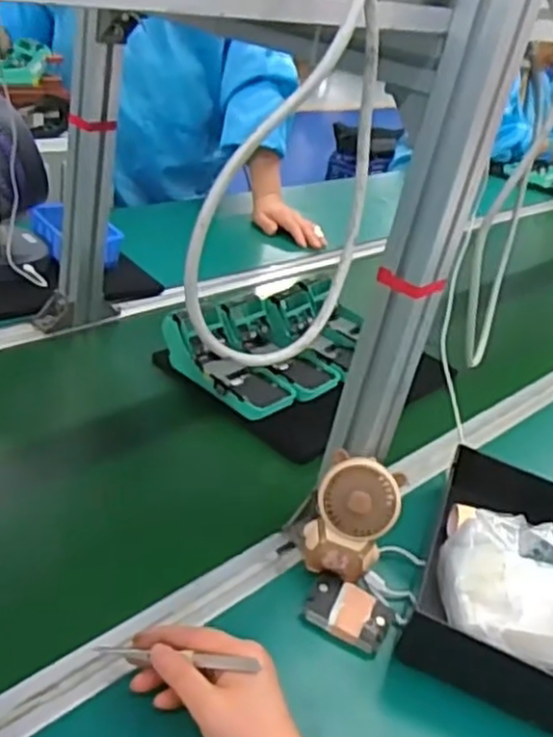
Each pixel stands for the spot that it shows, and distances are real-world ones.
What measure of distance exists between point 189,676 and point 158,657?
28mm

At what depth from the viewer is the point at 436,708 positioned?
579mm

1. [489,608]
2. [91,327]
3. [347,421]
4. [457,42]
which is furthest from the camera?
[91,327]

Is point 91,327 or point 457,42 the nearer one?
point 457,42

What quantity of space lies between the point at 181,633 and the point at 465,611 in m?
0.23

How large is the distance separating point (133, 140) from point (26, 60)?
23.3 centimetres

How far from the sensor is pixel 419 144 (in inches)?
21.69

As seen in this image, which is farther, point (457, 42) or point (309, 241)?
point (309, 241)

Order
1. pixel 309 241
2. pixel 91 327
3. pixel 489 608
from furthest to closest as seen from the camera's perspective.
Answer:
1. pixel 309 241
2. pixel 91 327
3. pixel 489 608

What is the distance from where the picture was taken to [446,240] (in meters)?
0.57

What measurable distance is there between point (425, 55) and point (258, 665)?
0.43 metres

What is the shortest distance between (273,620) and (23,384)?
45.4 cm

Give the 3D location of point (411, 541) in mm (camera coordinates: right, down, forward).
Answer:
(127, 165, 720)

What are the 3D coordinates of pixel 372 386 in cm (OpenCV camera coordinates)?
(8.0, 1.5, 63.7)

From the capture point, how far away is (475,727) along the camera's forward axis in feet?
1.89

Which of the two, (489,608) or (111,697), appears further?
(489,608)

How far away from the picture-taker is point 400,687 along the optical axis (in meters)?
0.58

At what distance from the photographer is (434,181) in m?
0.56

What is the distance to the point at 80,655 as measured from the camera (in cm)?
53.6

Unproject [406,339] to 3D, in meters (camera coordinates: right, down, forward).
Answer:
(0.104, -0.024, 0.613)

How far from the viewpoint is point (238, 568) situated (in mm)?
657

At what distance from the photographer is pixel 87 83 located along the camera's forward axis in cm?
79.2

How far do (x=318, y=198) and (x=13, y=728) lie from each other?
1.34 m
